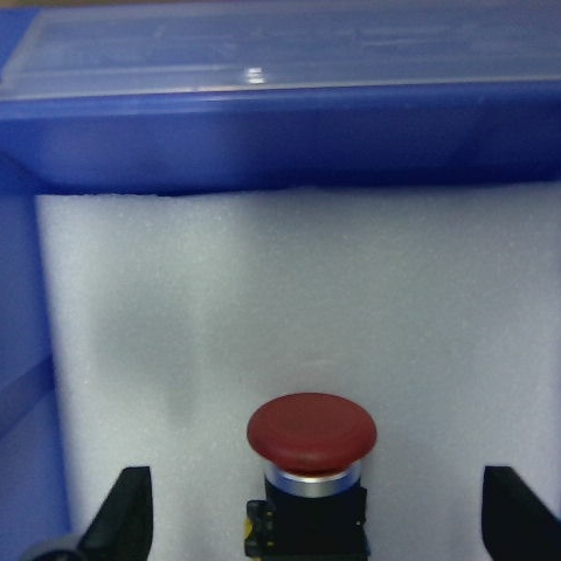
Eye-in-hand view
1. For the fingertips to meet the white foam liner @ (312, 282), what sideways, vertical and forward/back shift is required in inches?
left: 0.1 in; up: 2.2 in; forward: 0.8 in
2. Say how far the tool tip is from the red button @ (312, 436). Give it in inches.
0.6 in
